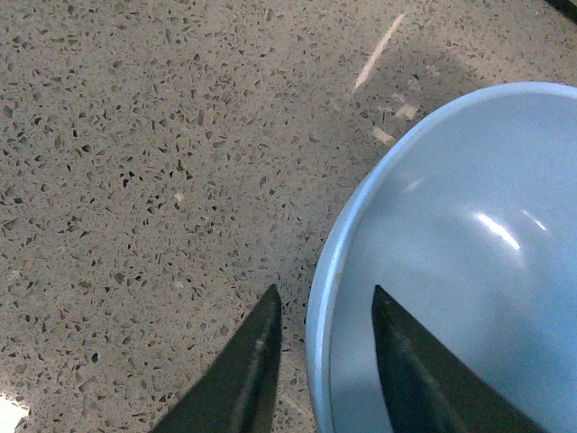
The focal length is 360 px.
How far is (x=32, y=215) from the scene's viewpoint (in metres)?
0.114

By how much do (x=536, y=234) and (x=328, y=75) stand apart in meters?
0.107

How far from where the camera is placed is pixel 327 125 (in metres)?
0.142

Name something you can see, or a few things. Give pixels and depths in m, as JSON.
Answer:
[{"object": "blue bowl", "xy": [469, 262], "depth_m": 0.147}]

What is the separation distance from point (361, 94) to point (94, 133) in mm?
101

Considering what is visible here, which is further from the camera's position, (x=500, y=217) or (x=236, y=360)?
(x=500, y=217)

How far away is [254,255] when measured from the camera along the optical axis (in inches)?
5.11

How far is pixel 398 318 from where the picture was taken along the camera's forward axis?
0.267ft

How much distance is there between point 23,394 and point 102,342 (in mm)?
25

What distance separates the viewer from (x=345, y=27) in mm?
149

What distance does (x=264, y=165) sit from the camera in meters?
0.134

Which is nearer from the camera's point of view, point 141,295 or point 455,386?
point 455,386

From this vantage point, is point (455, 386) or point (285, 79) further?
point (285, 79)

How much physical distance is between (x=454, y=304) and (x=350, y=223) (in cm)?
8.5

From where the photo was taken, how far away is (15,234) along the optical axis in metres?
0.112

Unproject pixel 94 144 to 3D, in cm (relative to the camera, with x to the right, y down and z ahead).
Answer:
(-6.5, -2.6, 12.0)

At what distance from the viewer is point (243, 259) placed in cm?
12.9

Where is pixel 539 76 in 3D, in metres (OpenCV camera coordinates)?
(0.117, -0.068, 0.166)
